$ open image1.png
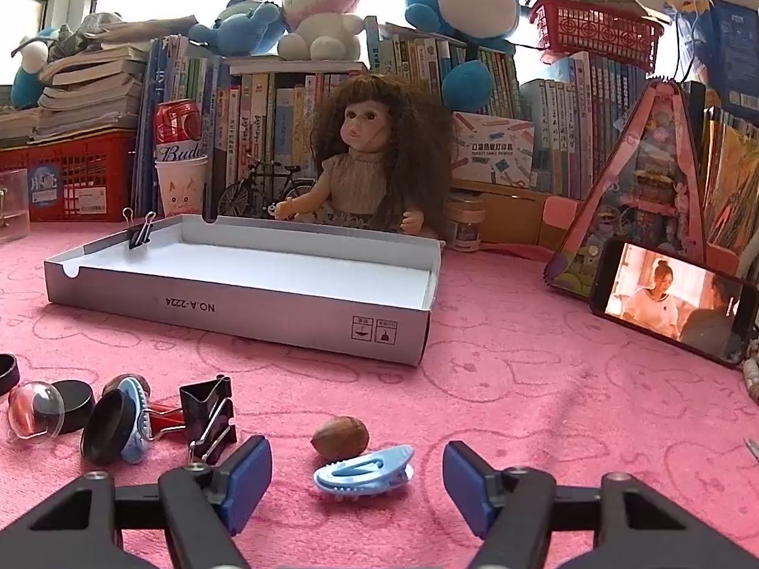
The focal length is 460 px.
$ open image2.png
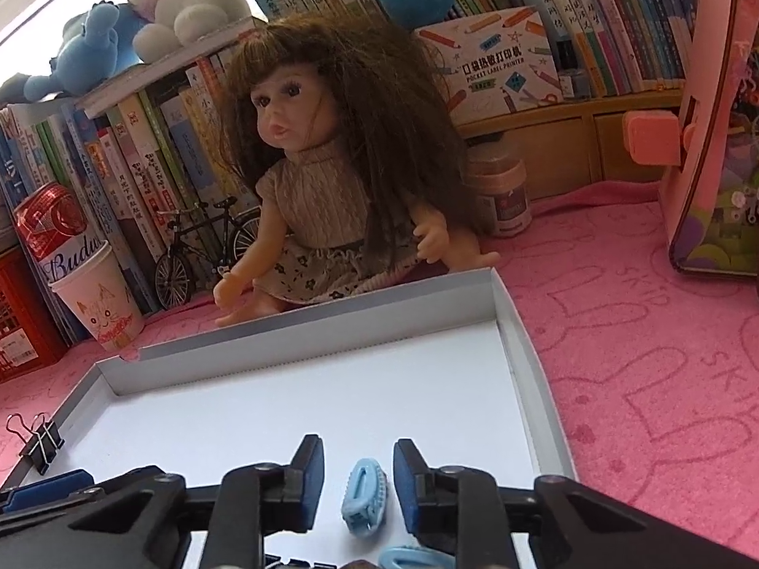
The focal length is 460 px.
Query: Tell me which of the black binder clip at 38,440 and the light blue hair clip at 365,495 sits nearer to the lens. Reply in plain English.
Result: The light blue hair clip is closer.
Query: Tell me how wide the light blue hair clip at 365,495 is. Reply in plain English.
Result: Around 0.7 inches, I'd say.
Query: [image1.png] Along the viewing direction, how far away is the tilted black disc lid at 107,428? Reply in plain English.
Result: Close to 6.6 inches.
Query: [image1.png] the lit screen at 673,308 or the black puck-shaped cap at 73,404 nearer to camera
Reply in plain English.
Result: The black puck-shaped cap is in front.
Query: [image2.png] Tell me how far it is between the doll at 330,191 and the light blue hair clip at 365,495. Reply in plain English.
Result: roughly 9.3 inches
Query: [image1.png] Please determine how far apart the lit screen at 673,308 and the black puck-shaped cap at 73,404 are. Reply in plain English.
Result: Just about 18.3 inches.
